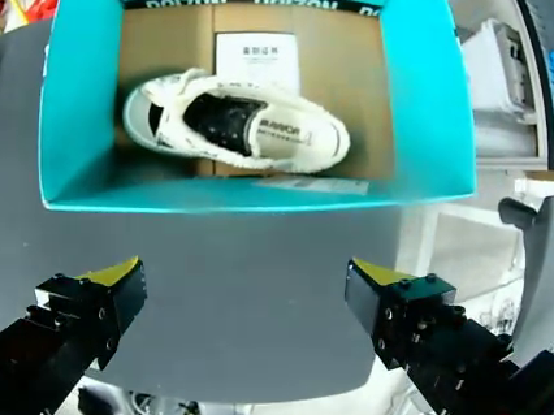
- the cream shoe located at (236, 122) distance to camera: 0.256 meters
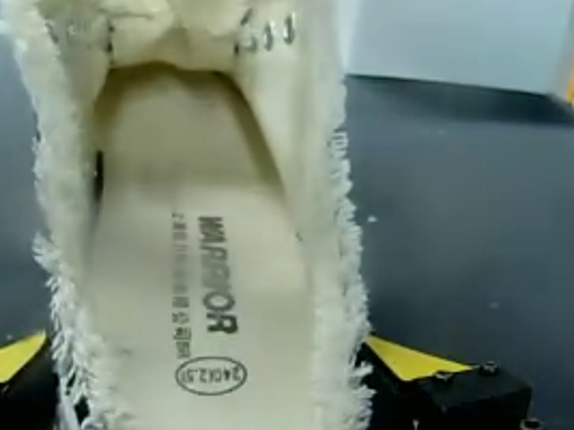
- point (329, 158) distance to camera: 0.112 meters
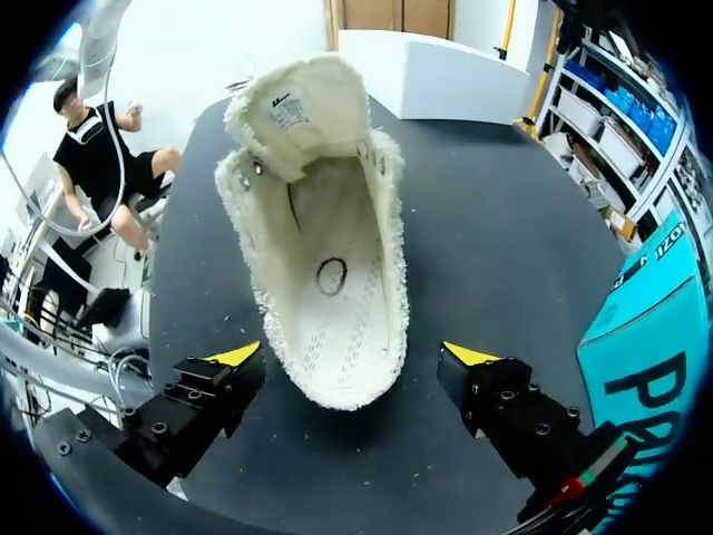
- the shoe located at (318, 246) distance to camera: 0.186 meters
